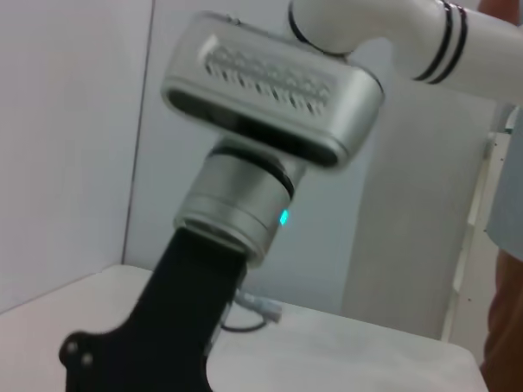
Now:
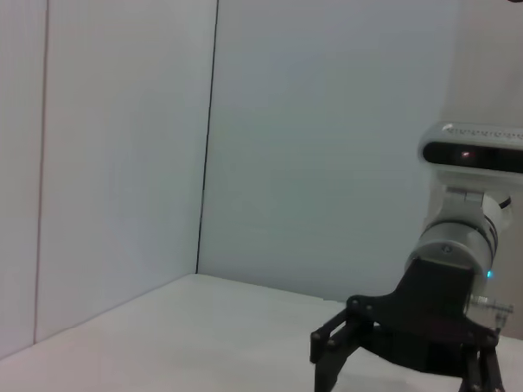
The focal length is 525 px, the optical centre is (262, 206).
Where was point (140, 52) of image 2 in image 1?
[69, 27]
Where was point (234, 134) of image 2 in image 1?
[169, 121]
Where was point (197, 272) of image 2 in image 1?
[123, 262]
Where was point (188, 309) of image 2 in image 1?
[111, 304]
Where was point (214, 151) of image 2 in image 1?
[147, 138]
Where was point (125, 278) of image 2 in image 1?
[42, 270]
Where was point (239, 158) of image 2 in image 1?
[173, 147]
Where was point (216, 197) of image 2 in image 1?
[146, 186]
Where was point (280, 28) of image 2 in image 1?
[222, 14]
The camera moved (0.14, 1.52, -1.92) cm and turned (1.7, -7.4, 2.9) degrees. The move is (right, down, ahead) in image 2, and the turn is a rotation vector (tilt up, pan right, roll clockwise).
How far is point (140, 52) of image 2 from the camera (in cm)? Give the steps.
In image 1: (69, 27)
Lens distortion: small
Without the rotation = (69, 27) rotated by (-1.7, 7.4, -2.9) degrees = (136, 59)
Parallax in y = 59 - 52 = 7 px, too small to triangulate
Depth ≈ 71.5 cm
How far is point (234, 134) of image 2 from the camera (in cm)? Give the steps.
In image 1: (169, 121)
Lens distortion: small
Without the rotation = (169, 121) rotated by (-1.7, 7.4, -2.9) degrees = (234, 141)
Parallax in y = 141 - 134 = 7 px, too small to triangulate
Depth ≈ 92.6 cm
